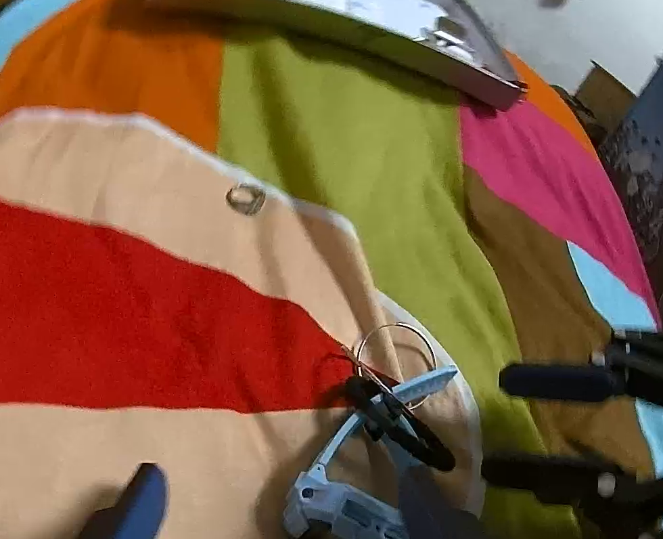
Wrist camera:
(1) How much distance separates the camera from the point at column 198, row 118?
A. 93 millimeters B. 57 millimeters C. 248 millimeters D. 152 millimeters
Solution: C
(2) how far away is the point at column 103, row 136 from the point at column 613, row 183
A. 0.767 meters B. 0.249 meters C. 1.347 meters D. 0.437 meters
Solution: C
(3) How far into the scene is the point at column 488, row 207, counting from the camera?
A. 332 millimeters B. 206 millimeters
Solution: A
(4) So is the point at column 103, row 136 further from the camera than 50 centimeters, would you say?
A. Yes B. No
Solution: B
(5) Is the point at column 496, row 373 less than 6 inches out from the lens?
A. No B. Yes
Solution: A
